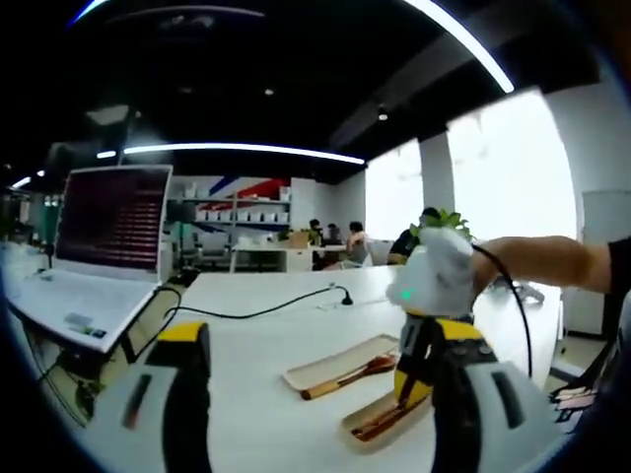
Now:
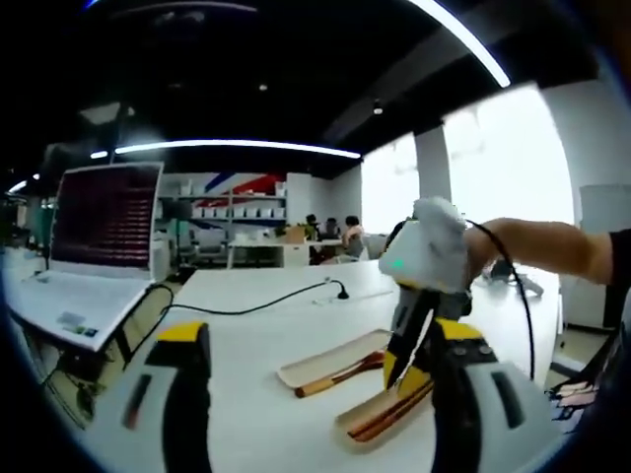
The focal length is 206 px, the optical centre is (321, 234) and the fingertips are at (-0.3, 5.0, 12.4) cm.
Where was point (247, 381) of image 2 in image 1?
[253, 383]
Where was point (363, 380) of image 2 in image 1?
[367, 384]
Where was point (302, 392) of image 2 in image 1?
[308, 394]
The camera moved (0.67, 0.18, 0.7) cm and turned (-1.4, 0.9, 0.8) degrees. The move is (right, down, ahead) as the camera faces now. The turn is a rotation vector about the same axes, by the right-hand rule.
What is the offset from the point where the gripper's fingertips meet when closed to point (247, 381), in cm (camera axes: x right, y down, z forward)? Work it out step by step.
Match in image 1: (253, 383)
Lens distortion: too large to triangulate
Depth by eye ≈ 22.8 cm
Right of the camera ≈ -10.7 cm
Down from the camera ≈ 21.4 cm
Offset = (right, down, depth) − fingertips = (-10.7, 21.4, 22.8) − (-0.3, 5.0, 12.4) = (-10.4, 16.4, 10.4) cm
Would closing now pinch that exact spot? no
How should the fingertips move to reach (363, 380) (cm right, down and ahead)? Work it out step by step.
Match in image 1: (367, 384)
Lens distortion: too large to triangulate
Depth by eye ≈ 24.1 cm
Right of the camera ≈ 6.1 cm
Down from the camera ≈ 21.4 cm
Offset = (right, down, depth) − fingertips = (6.1, 21.4, 24.1) − (-0.3, 5.0, 12.4) = (6.4, 16.4, 11.7) cm
Would closing now pinch that exact spot? no
